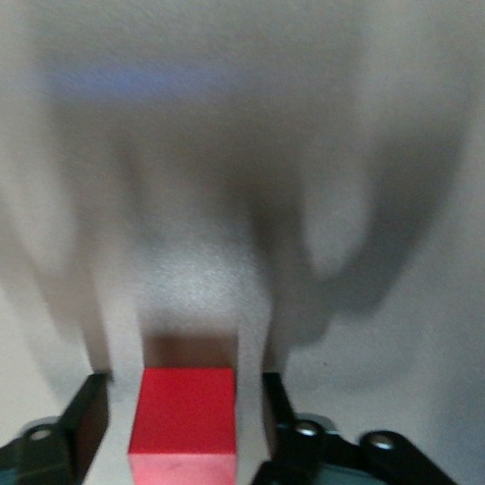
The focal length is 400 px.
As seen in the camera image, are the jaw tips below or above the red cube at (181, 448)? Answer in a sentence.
In the camera image, the jaw tips are above the red cube at (181, 448).
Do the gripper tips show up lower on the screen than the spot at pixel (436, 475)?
No.
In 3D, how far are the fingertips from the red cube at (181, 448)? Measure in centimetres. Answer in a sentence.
Right now, the red cube at (181, 448) is 4.1cm from the gripper tips.
